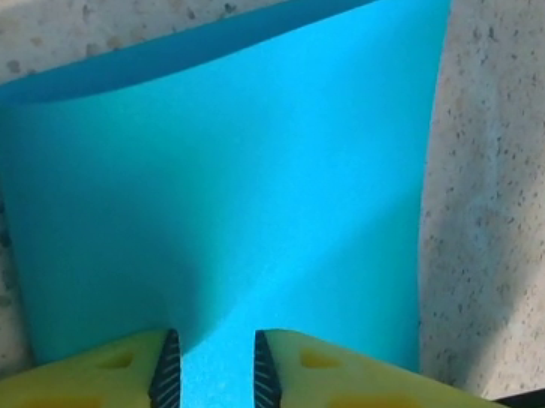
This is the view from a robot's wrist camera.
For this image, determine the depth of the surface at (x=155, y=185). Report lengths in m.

The surface at (x=155, y=185) sits about 0.085 m away.

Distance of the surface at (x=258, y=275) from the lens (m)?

Estimated at 0.110 m.

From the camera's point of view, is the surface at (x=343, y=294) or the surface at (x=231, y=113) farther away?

That would be the surface at (x=343, y=294).

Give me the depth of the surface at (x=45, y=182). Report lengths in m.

I'd say 0.071 m.

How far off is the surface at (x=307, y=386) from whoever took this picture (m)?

Estimated at 0.074 m.

